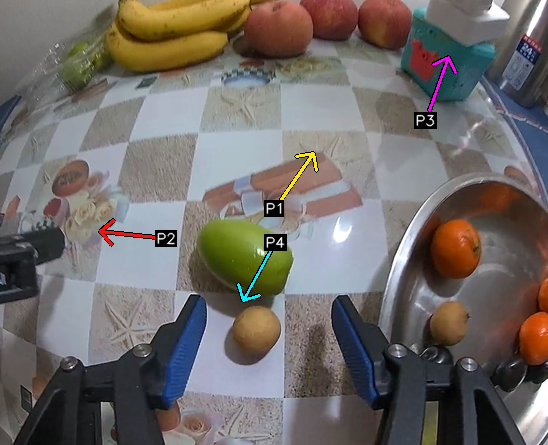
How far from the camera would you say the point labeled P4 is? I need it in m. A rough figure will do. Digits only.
0.15
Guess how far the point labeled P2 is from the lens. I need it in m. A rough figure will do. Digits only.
0.17
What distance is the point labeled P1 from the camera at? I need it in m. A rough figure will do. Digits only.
0.18
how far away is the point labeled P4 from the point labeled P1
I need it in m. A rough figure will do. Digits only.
0.11
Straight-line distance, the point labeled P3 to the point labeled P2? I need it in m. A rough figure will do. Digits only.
0.34
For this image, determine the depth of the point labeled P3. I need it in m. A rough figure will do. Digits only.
0.17
